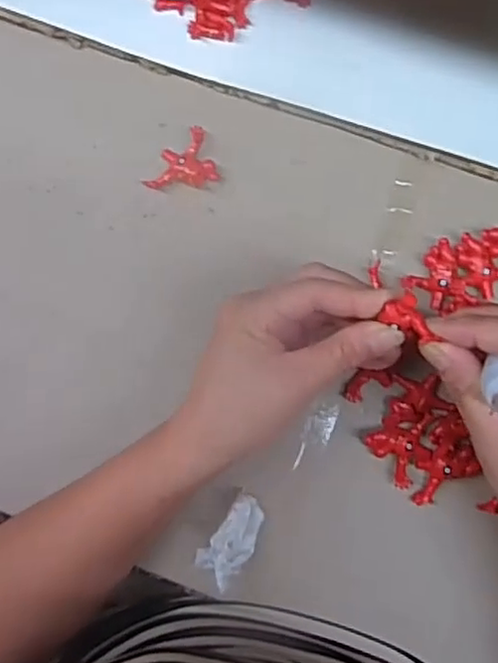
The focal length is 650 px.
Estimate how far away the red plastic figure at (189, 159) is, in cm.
41.9
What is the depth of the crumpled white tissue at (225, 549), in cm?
39.4
